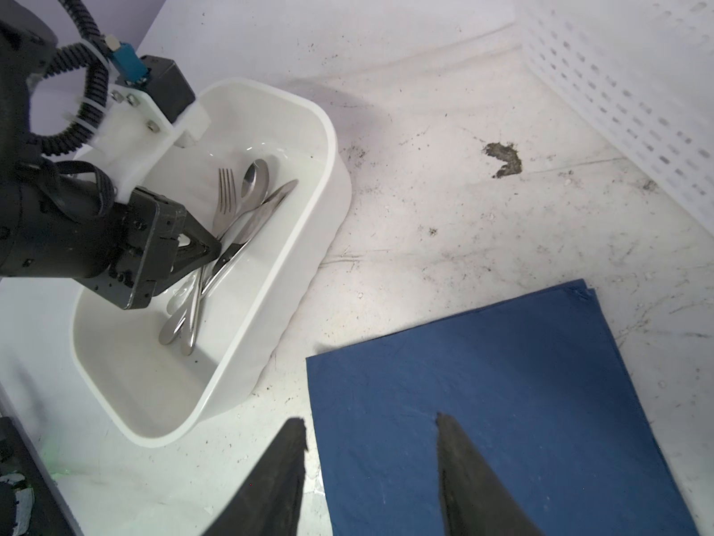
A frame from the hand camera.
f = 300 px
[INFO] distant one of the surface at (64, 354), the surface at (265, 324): surface at (64, 354)
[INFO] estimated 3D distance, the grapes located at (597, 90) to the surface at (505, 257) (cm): Not found.
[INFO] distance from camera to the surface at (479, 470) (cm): 7
